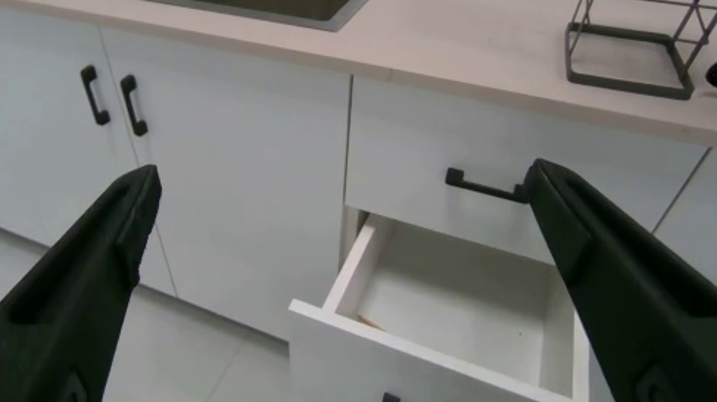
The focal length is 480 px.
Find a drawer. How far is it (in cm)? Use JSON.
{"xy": [442, 339], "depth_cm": 74.1}
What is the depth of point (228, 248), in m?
0.879
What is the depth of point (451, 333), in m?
0.748
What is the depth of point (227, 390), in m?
1.016
